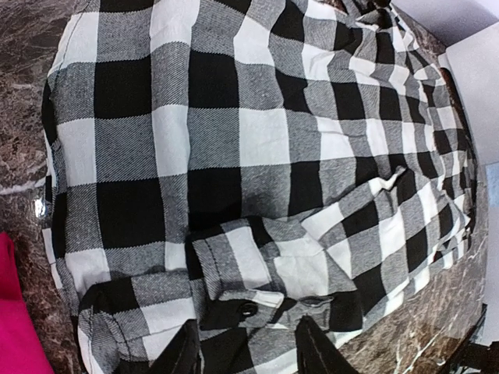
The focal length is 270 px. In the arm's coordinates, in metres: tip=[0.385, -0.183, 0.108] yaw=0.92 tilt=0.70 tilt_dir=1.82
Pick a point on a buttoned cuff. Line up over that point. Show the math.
Buttoned cuff: pixel (249, 300)
Going straight down, the gripper lands at: (198, 290)
Error right in the picture ≈ 0.028 m
Error up in the picture ≈ -0.006 m
Picture right, in the arm's axes = (cos(yaw), sin(yaw)) = (cos(0.92), sin(0.92)) = (0.606, 0.796)
Picture up, in the arm's axes = (-sin(yaw), cos(yaw)) = (-0.796, 0.606)
Move = error right × picture right + error up × picture up = 0.028 × (0.606, 0.796) + (-0.006) × (-0.796, 0.606) = (0.022, 0.019) m
New position = tip + move = (0.385, -0.183) + (0.022, 0.019) = (0.407, -0.164) m
Length of the move = √(0.022² + 0.019²) = 0.029 m
Lined up before the move (within 0.02 m)? 0.029 ≥ 0.02, so no
